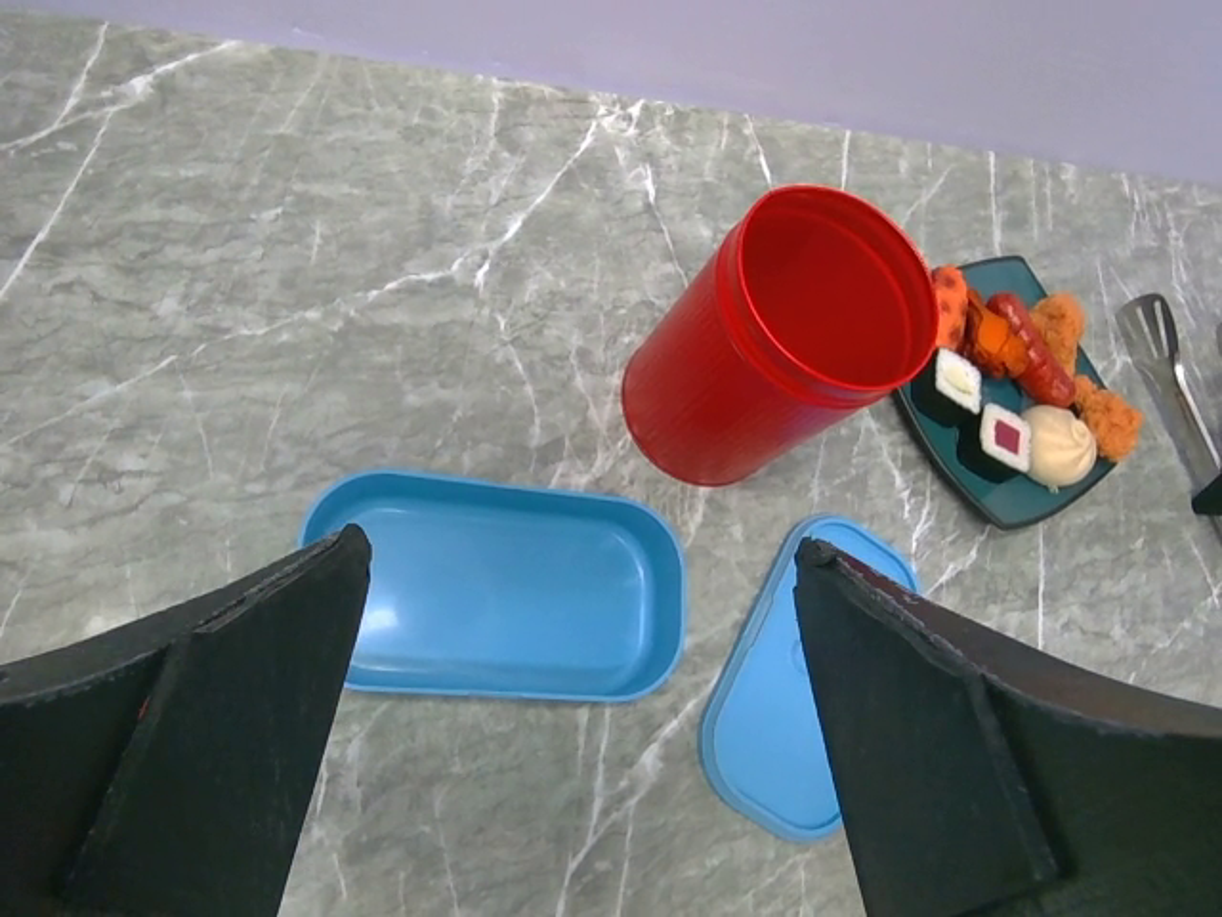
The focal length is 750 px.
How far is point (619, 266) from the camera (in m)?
0.487
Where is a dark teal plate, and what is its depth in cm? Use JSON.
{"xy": [1012, 505], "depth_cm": 50.3}
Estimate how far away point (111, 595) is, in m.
0.344
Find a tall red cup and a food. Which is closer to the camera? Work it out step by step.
Tall red cup: pixel (808, 316), depth ≈ 40.9 cm
Food: pixel (1062, 444), depth ≈ 50.3 cm
Depths: 40.9 < 50.3
Answer: tall red cup
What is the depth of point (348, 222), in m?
0.437
